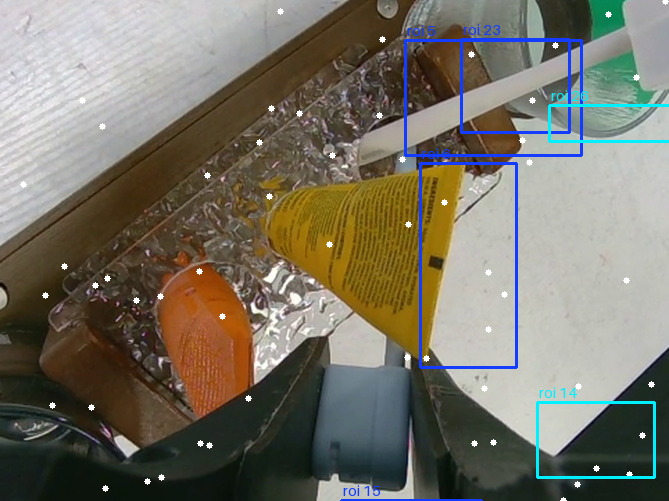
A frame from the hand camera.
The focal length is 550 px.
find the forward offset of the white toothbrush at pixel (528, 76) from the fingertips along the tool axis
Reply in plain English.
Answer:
The along-axis distance from the fingertips to the white toothbrush at pixel (528, 76) works out to 87 mm.
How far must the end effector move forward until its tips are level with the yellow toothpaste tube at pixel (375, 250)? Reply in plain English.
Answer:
Along the gripper's pointing direction, the yellow toothpaste tube at pixel (375, 250) lies ahead of the fingertips by 21 mm.
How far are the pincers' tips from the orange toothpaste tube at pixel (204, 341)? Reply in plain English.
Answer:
From the fingertips, the distance to the orange toothpaste tube at pixel (204, 341) comes to 43 mm.
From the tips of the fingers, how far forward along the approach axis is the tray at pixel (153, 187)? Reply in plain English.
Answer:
Looking down the gripper's axis, the fingertips are behind the tray at pixel (153, 187) by 106 mm.
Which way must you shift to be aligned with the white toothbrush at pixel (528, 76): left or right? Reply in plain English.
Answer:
To line up with the white toothbrush at pixel (528, 76), the gripper must shift right.
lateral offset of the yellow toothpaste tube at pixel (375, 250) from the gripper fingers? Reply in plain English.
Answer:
The lateral offset of the yellow toothpaste tube at pixel (375, 250) from the gripper fingertips is 2 mm right.
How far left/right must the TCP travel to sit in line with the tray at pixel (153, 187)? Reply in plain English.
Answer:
Measured sideways from the fingers, the position of the tray at pixel (153, 187) is 100 mm left.
